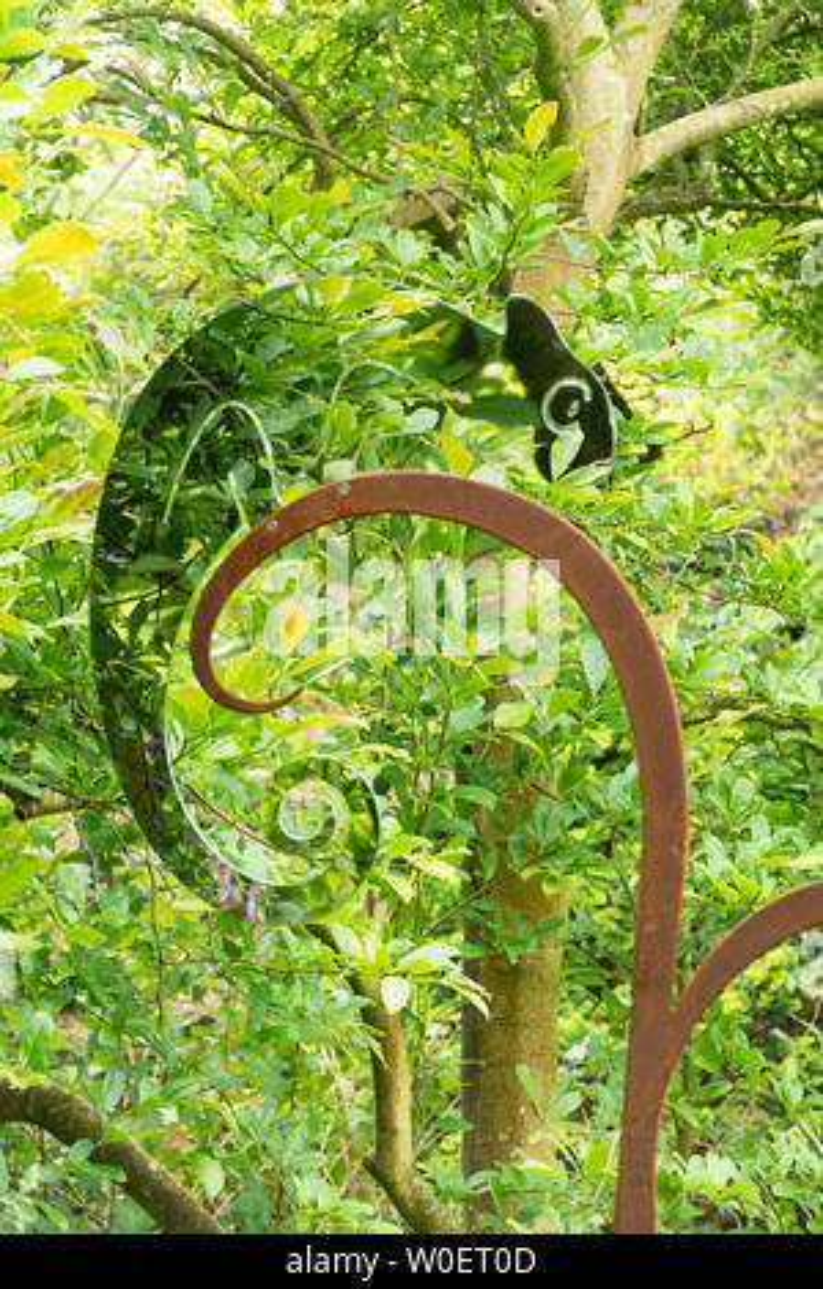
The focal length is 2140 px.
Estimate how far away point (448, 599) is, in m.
2.272
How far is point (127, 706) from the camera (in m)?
1.912
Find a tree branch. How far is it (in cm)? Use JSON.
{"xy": [393, 1109], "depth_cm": 274.4}
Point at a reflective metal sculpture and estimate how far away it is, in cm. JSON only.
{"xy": [223, 492], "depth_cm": 197.9}
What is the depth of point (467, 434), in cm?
194.5
